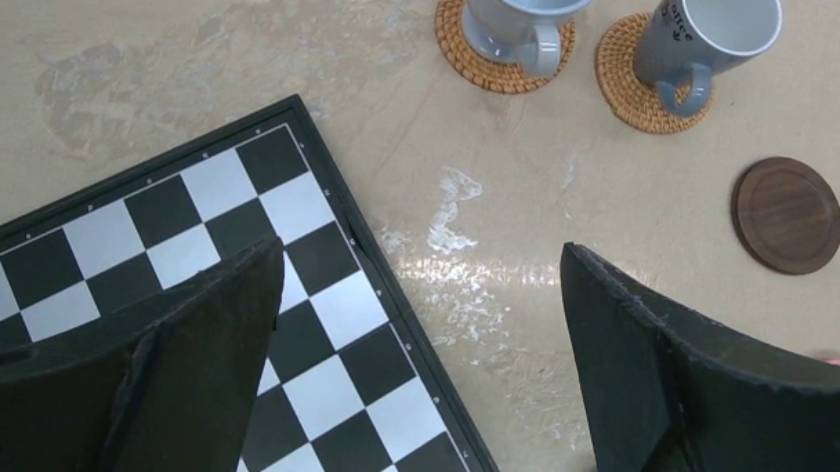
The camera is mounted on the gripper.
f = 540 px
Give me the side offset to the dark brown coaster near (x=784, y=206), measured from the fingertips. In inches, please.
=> 10.3 to the right
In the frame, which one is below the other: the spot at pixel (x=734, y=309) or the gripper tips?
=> the spot at pixel (x=734, y=309)
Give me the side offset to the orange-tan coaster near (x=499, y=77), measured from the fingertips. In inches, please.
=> 1.8 to the right
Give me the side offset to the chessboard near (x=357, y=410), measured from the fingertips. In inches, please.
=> 1.8 to the left
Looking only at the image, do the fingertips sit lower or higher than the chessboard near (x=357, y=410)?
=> higher
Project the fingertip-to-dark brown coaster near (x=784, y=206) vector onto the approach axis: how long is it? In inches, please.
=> 6.5
